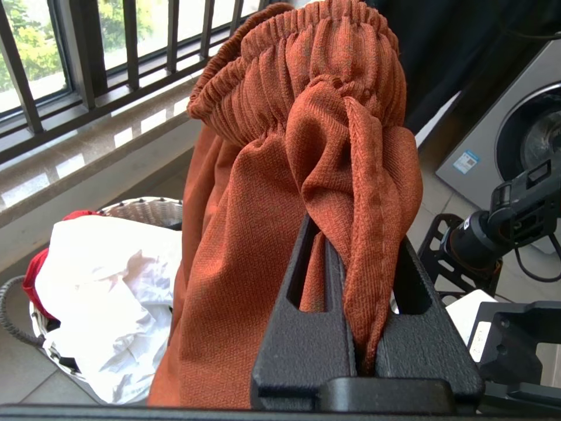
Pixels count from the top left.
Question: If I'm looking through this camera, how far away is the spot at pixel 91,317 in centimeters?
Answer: 61.1

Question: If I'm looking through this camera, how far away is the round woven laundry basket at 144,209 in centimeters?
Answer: 78.6

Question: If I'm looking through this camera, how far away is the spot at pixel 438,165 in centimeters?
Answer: 165.4

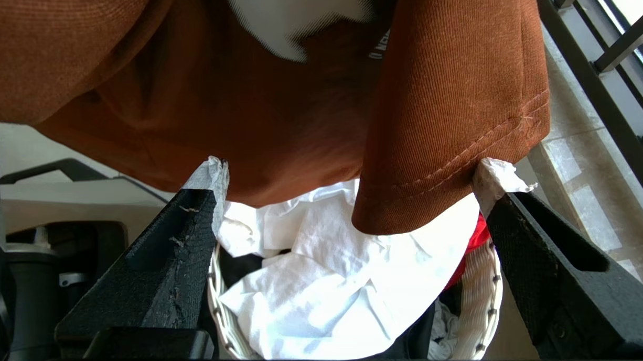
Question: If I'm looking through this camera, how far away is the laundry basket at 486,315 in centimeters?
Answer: 38.2

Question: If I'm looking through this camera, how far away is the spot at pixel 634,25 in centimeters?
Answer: 42.3

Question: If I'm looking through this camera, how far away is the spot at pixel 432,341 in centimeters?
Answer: 42.1

